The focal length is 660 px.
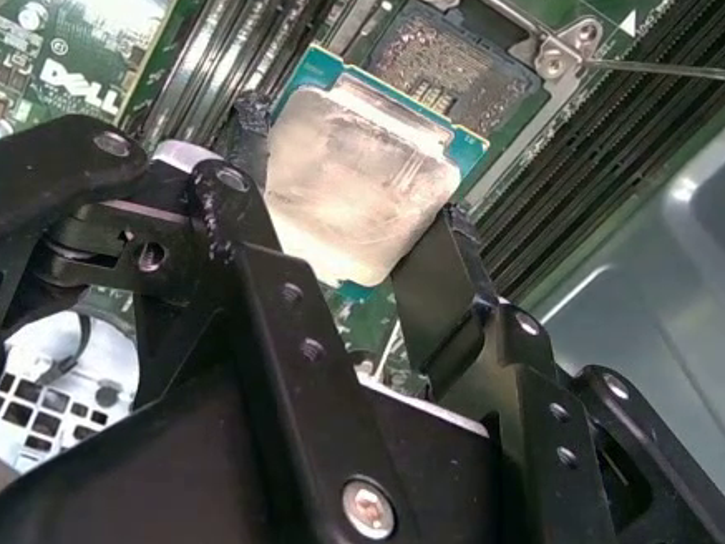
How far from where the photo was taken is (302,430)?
67 millimetres

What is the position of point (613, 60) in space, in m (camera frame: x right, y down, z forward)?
(0.078, -0.066, 0.209)

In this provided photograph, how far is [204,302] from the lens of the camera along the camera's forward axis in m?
0.093

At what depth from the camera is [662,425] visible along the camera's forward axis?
114 mm

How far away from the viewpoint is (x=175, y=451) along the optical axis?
0.213 ft

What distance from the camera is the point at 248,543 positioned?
61 millimetres

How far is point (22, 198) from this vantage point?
7.9 cm

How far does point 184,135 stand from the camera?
0.213 m

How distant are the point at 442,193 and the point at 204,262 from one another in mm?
66

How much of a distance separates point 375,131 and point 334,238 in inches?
1.08

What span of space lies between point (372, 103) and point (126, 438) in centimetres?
9.1

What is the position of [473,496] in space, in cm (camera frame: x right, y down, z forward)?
(1.3, 2.7, 8.4)

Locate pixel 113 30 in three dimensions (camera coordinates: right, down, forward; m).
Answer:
(-0.077, -0.074, 0.192)

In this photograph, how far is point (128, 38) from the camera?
0.194 m

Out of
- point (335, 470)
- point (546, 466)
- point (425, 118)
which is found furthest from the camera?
point (425, 118)

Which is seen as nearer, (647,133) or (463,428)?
(463,428)

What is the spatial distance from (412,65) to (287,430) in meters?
0.160

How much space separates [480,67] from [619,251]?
9.1 centimetres

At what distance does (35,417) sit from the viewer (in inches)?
11.29

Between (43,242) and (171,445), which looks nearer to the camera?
(171,445)

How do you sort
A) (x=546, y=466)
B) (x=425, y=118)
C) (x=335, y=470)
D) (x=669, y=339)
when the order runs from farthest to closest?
(x=669, y=339) → (x=425, y=118) → (x=546, y=466) → (x=335, y=470)

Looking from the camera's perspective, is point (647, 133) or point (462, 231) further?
point (647, 133)

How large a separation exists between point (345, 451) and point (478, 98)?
0.167 metres
